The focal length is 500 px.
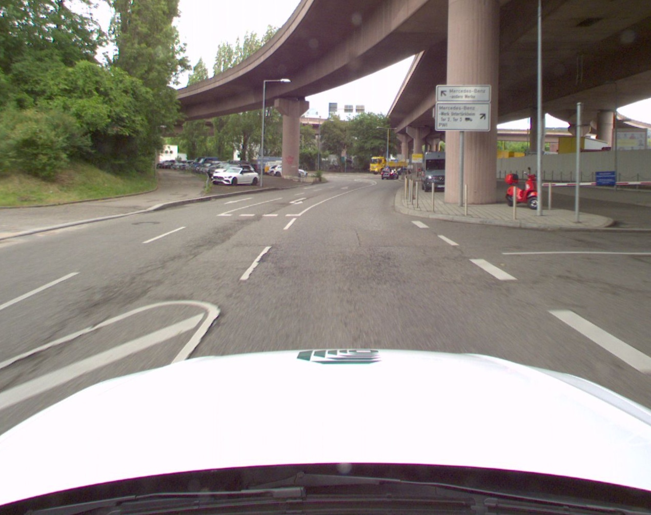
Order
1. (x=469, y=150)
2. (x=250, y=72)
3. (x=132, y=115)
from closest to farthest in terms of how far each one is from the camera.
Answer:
(x=469, y=150), (x=132, y=115), (x=250, y=72)

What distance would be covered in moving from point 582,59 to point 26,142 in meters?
47.6

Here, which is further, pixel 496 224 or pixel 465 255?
pixel 496 224

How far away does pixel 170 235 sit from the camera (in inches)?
467

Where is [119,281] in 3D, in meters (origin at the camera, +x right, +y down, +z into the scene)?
(-2.88, 0.31, 7.16)

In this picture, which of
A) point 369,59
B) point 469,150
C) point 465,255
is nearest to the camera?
point 465,255

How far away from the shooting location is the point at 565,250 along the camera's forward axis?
9.29 m

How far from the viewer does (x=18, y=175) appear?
66.8ft

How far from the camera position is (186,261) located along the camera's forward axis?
28.0 ft

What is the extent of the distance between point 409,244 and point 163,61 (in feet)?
86.6

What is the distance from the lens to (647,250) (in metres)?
9.58

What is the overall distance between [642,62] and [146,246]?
44.4 m

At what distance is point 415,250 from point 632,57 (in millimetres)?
42963

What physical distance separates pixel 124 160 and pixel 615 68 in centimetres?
4280

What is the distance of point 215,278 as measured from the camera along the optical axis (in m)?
7.25

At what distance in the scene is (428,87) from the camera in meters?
65.9

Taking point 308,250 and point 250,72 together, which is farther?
point 250,72

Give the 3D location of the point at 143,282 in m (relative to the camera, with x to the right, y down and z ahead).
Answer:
(-2.53, 0.31, 7.13)

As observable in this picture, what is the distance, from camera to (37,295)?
6.36 metres

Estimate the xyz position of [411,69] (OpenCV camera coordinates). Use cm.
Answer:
(1007, -2162, 5542)

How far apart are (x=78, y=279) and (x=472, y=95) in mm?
14368

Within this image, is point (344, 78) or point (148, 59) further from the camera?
point (344, 78)

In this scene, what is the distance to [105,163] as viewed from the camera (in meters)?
25.7
